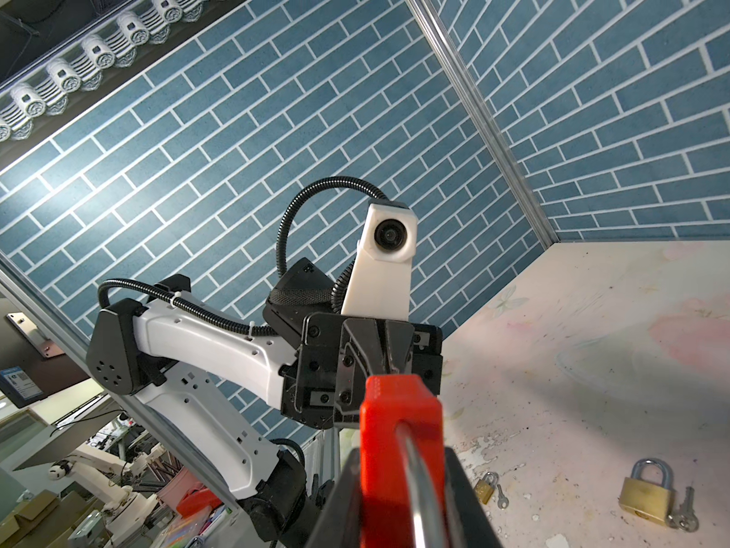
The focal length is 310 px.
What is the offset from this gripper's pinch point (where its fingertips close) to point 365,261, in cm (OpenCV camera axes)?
(-0.8, -6.1, 11.8)

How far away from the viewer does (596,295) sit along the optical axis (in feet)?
1.634

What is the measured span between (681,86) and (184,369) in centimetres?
74.8

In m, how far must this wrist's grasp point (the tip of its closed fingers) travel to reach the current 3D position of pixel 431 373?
0.147

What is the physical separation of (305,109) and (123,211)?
1.442 feet

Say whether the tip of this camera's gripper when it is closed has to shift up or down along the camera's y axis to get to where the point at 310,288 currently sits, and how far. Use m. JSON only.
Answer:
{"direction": "up", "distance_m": 0.041}

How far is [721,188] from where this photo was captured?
402mm

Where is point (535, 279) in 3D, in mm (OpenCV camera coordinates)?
(400, 12, 681)

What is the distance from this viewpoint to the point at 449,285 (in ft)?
2.647

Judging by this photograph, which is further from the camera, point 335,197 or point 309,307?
point 335,197

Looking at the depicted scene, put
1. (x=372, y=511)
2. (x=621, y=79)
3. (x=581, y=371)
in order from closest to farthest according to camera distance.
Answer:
(x=372, y=511)
(x=581, y=371)
(x=621, y=79)

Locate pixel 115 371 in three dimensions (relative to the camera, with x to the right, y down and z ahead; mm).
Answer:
(-274, 103, 372)

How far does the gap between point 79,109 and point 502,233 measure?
0.972 metres

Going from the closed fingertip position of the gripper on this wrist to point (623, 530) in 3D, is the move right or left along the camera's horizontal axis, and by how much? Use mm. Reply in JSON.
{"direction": "right", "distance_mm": 219}

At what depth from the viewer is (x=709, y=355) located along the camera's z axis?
0.979 ft

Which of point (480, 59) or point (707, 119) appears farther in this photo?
point (480, 59)

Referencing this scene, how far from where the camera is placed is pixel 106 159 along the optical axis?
0.717 m

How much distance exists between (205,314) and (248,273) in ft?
1.347

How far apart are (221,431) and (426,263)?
0.559m

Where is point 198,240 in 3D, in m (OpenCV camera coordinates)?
(-0.368, -0.067, 0.741)

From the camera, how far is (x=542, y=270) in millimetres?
691

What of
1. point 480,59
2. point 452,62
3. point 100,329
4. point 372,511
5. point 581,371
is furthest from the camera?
point 452,62

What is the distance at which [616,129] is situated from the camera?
49.4 centimetres

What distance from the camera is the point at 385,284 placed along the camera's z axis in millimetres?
214

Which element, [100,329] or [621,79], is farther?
[621,79]

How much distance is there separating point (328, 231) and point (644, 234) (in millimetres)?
671

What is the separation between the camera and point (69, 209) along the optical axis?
72.0cm
